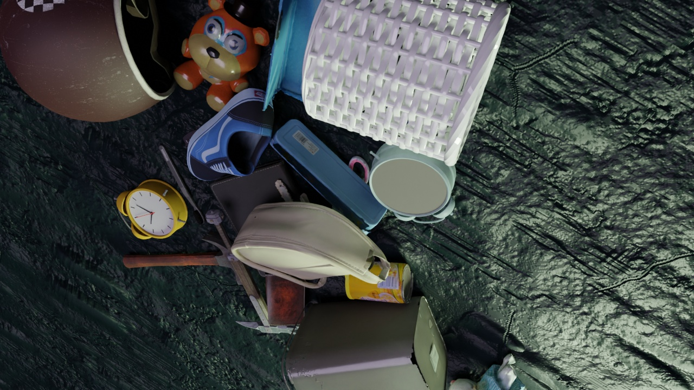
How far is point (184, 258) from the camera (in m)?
1.007
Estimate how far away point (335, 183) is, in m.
0.738
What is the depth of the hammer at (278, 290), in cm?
93.4
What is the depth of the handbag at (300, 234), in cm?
78.9
